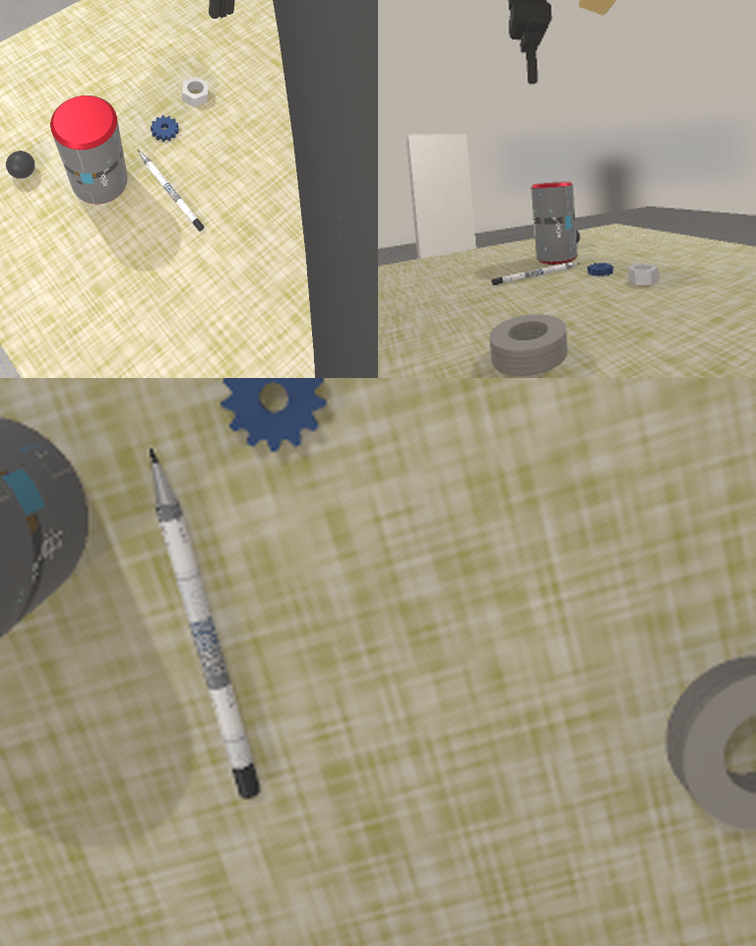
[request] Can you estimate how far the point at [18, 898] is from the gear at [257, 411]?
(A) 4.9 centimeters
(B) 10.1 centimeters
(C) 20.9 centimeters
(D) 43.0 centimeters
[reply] C
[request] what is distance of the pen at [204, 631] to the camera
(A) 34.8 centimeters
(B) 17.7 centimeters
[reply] A
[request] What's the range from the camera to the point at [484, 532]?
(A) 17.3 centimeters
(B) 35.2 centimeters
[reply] B
